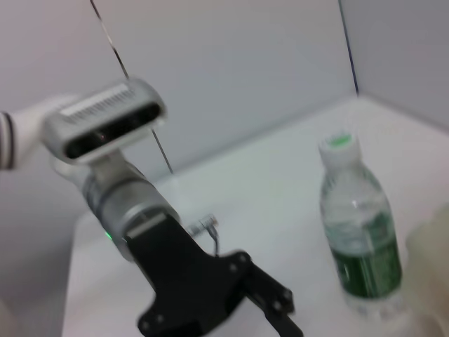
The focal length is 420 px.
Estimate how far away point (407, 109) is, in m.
0.69
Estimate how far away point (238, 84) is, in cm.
79.4
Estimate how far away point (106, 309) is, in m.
0.53
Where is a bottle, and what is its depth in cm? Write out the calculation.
Position in the image: (356, 210)
Edge pixels: (326, 235), (392, 218)
Size in pixels = √((392 - 326)² + (235 - 218)²) = 68 px
Real size ≈ 5.7 cm
Distance = focal length × real size / size in pixels = 420 × 5.7 / 68 = 35.2 cm
